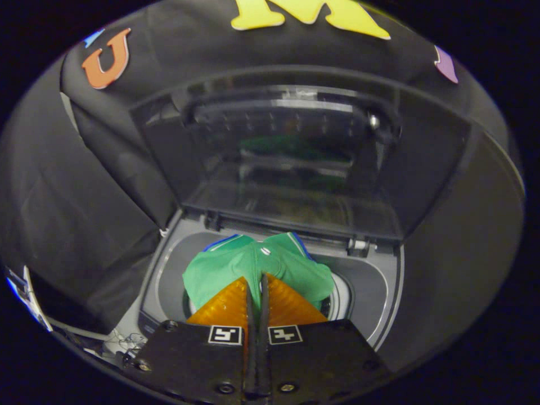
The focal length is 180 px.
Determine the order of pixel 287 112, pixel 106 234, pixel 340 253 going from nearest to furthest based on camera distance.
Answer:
pixel 287 112
pixel 340 253
pixel 106 234

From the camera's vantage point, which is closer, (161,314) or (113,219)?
(161,314)

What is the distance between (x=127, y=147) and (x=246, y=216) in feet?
2.16

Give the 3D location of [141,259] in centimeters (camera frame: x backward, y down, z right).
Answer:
(-82.9, 38.9, -76.3)

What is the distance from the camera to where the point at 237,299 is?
0.311ft

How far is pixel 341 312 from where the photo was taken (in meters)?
0.20

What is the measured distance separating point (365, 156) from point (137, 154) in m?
0.77

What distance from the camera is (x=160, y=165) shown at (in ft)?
0.80

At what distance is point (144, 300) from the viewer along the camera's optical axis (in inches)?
7.55

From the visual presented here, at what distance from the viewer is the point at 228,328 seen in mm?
59

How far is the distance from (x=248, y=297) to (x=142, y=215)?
1009 millimetres

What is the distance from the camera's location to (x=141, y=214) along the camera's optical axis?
0.82 meters

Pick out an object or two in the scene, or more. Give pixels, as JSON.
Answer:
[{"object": "green garment", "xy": [232, 264]}, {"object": "grey top-loading washing machine", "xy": [372, 292]}]

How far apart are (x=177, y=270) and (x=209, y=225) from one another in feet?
0.35

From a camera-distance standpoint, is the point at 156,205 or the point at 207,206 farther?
the point at 156,205

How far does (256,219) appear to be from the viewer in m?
0.27

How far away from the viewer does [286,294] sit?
0.333 ft

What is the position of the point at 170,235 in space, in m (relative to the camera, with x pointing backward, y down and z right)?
(-0.275, 0.066, -0.171)
